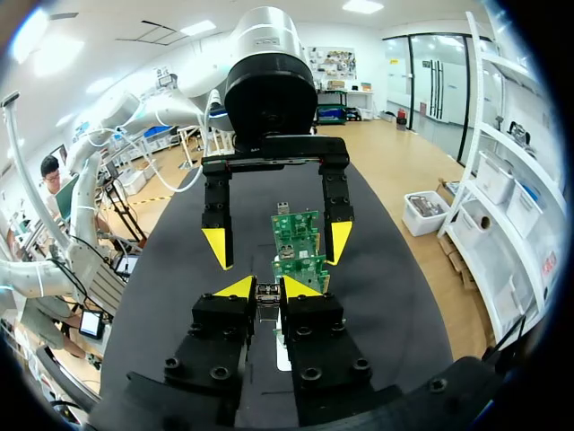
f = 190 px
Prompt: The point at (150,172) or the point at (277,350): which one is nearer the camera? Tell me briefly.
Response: The point at (277,350) is nearer the lens.

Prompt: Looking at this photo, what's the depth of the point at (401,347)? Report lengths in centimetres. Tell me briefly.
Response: Roughly 18.9 centimeters from the viewpoint.

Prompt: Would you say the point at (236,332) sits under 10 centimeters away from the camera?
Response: yes

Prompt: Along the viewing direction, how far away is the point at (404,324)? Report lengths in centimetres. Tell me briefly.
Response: It's about 21.7 centimeters away.

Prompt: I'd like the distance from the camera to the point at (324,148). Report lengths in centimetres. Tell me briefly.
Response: Depth: 16.0 centimeters.

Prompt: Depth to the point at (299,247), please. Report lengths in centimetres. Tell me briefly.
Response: Maybe 29.5 centimeters.

